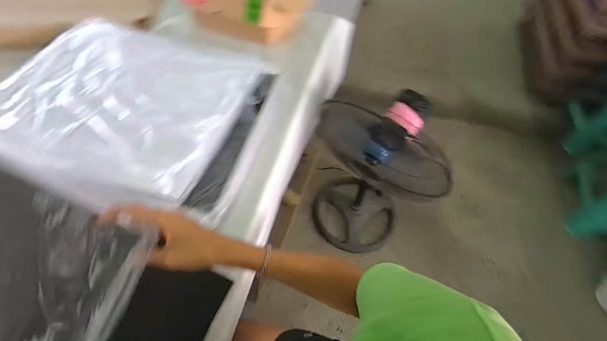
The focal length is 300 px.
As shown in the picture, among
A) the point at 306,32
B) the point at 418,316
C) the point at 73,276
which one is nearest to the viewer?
the point at 418,316

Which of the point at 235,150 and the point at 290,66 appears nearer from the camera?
the point at 235,150

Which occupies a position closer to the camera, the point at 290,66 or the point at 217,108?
the point at 217,108

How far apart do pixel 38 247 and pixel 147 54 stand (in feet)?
1.740

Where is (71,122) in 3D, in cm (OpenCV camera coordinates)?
(-46.4, -9.5, 59.1)

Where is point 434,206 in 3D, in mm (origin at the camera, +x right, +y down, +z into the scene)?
(639, 174, 1439)

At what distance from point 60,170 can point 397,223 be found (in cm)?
139.0

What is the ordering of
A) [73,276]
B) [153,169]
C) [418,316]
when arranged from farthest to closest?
[153,169] → [73,276] → [418,316]

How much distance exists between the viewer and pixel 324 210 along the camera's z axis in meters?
1.509

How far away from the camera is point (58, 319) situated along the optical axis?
31.4cm

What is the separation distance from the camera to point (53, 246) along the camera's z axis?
0.329 metres

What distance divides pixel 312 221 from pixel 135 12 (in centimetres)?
123.9

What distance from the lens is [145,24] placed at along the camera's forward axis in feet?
2.820

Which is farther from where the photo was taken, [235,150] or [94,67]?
[94,67]

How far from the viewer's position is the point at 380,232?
4.840 feet

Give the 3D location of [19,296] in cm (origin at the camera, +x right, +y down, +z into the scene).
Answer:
(-29.1, 13.0, 30.4)

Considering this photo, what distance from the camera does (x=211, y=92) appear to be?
649 mm

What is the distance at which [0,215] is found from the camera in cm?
30.9

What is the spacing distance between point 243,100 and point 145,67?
0.251m

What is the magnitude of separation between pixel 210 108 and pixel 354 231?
103.2cm

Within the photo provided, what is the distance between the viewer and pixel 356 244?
4.705 ft

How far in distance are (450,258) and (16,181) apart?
154.5 cm

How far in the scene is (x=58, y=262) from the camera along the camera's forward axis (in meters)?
0.329
